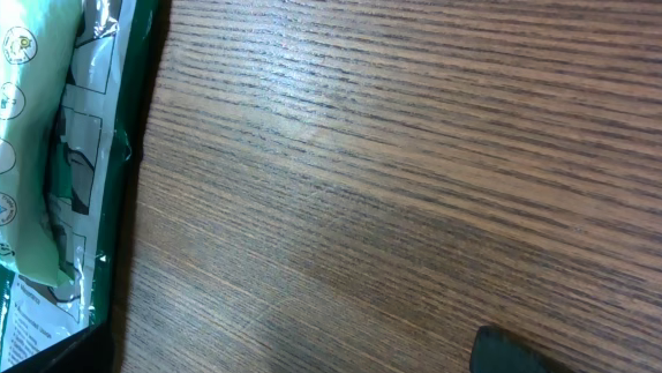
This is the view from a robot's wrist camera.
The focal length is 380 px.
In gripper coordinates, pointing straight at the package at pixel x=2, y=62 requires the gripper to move up.
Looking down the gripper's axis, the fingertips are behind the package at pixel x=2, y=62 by 63 mm.
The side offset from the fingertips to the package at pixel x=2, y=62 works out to 99 mm left.
